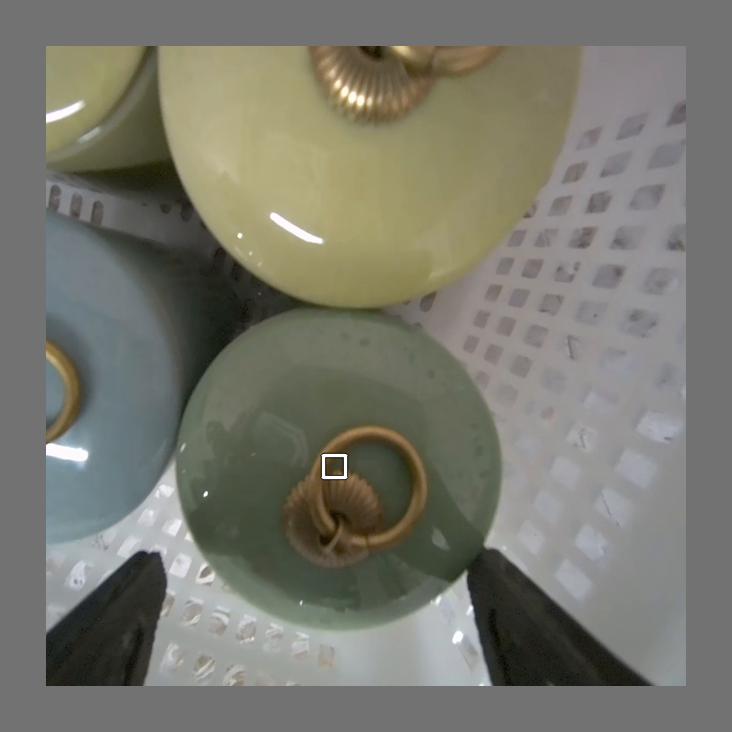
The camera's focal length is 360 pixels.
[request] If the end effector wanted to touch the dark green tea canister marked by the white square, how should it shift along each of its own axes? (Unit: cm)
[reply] Right by 0.3 cm, up by 3.7 cm and back by 0.5 cm
